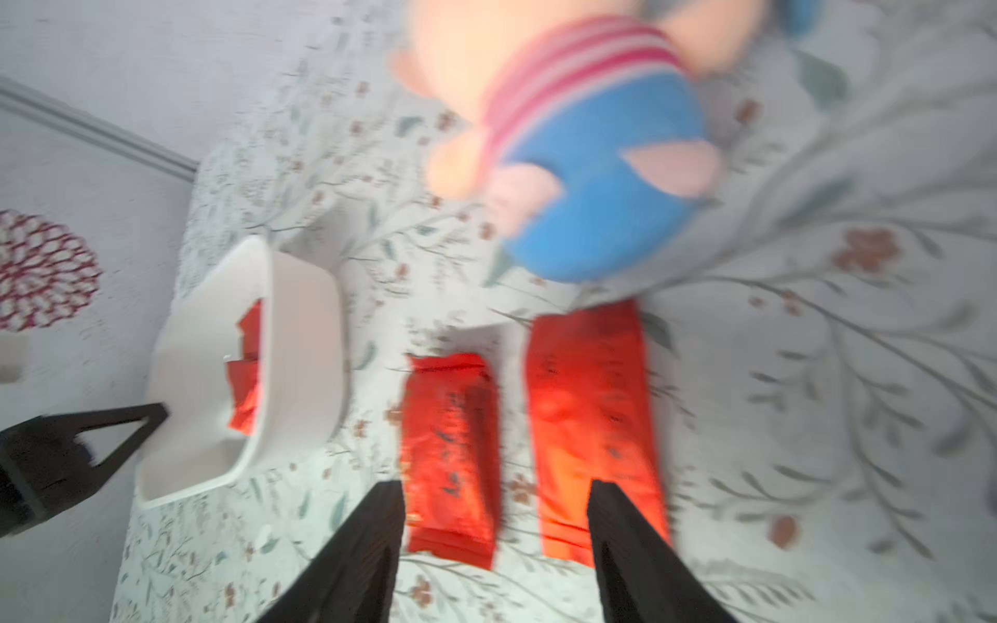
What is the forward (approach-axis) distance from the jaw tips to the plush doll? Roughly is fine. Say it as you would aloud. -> six centimetres
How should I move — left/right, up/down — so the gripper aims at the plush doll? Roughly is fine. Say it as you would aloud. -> three centimetres right and eight centimetres up
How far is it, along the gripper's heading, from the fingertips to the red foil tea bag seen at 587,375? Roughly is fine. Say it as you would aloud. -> six centimetres
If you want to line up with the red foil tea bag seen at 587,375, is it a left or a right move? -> right
